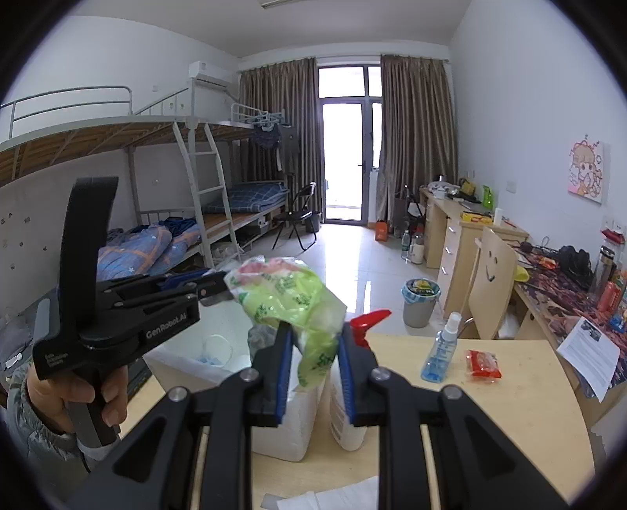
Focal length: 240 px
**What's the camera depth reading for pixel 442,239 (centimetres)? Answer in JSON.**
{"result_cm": 215}

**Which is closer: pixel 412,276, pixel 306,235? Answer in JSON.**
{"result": "pixel 412,276"}

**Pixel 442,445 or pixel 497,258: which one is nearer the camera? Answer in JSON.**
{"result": "pixel 442,445"}

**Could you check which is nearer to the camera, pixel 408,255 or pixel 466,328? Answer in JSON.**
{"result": "pixel 466,328"}

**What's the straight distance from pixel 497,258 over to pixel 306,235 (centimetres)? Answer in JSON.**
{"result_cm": 274}

